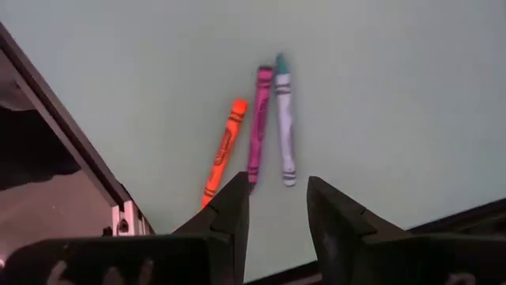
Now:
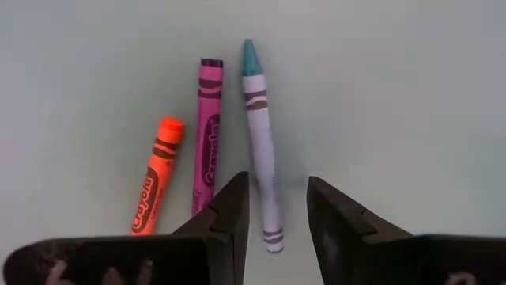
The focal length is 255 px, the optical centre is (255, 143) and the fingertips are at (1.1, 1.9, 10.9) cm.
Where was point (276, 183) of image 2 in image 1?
[292, 140]
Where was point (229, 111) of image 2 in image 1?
[272, 95]
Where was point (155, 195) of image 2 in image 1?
[228, 143]
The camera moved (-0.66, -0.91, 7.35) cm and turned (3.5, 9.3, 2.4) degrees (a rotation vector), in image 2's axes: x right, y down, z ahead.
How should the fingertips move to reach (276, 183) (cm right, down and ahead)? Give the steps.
In image 1: (292, 140)
Lens distortion: small
With the camera's turn undone = (292, 140) rotated by (-3.5, -9.3, -2.4) degrees = (251, 155)
Disparity in y = 155 - 183 = -28 px
Pixels from centre = 155 - 143 = 12 px
Depth = (focal length · move down - pixels from centre · move ahead) / disparity = (255 · (-0.91) - 12 · 7.35) / (-28) = (-232.05 - 88.2) / (-28) = -320.25 / (-28) = 11.4 cm
Right of the camera = (x - centre x) · depth / focal length = (276 - 255) · 11.4 / 255 = 0.9 cm
Down from the camera = (y - centre y) · depth / focal length = (183 - 143) · 11.4 / 255 = 1.8 cm
Offset = (right, down, depth) - fingertips = (0.9, 1.8, 11.4) - (1.1, 1.9, 10.9) = (-0.2, -0.1, 0.5) cm
Between the fingers? yes
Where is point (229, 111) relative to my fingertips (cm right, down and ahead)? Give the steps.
In image 1: (272, 95)
Lens distortion: small
With the camera's turn undone = (272, 95) rotated by (-3.5, -9.3, -2.4) degrees = (229, 111)
Disparity in x = 229 - 229 = 0 px, too small to triangulate
Depth ≈ 10.0 cm
Right of the camera = (x - centre x) · depth / focal length = (229 - 255) · 10.0 / 255 = -1.0 cm
Down from the camera = (y - centre y) · depth / focal length = (111 - 143) · 10.0 / 255 = -1.3 cm
Offset = (right, down, depth) - fingertips = (-1.0, -1.3, 10.0) - (1.1, 1.9, 10.9) = (-2.1, -3.2, -0.9) cm
Between the fingers? no
